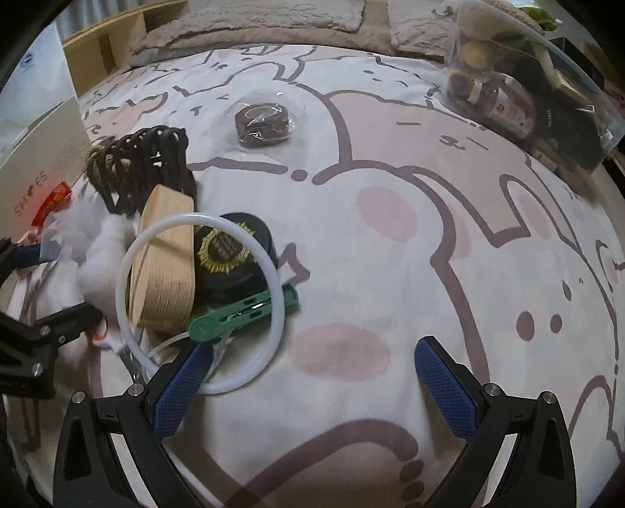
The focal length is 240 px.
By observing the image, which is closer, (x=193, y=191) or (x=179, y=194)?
(x=179, y=194)

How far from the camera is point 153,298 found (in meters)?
0.084

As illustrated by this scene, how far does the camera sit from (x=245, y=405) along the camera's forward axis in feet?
0.308

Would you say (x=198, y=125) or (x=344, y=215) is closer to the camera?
(x=344, y=215)

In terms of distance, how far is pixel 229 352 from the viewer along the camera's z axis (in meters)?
0.106

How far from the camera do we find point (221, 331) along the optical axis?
0.092 m

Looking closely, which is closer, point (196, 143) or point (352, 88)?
point (196, 143)

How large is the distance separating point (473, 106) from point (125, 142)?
1.445 feet

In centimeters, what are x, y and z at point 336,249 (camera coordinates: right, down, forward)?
(1.2, -1.1, 13.6)

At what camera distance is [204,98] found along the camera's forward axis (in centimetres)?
26.2

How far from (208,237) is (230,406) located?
3.39 inches

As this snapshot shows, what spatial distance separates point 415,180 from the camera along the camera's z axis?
6.79 inches

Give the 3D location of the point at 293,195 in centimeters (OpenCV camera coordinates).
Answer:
(-1.4, -5.0, 15.7)

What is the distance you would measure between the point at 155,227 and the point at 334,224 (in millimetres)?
101

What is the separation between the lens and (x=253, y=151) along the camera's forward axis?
0.183 meters

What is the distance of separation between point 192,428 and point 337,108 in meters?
0.310

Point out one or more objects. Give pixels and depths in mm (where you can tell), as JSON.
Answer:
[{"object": "wrapped dark roll", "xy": [264, 123], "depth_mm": 171}, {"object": "black tin", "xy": [230, 254], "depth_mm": 113}, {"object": "clear plastic bin", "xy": [535, 85]}, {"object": "tan ribbon spool", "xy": [163, 266], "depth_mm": 91}, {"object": "white ring", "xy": [199, 297]}, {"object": "green clip", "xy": [242, 313], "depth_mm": 97}]

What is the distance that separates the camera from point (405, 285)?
12.6 cm
